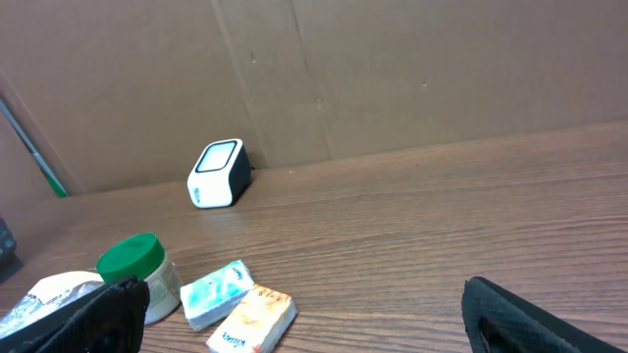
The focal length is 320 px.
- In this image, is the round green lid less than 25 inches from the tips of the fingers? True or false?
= True
